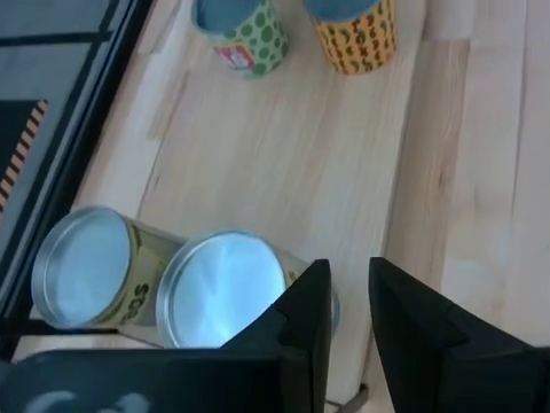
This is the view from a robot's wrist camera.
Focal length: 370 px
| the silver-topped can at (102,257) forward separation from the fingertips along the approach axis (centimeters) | 8.4 |
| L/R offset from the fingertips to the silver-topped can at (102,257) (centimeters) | 12.6 to the left |
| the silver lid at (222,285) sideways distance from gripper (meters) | 0.054 to the left |
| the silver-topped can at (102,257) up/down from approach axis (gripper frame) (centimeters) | 3.8 down |
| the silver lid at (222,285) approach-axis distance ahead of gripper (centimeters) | 5.7 |
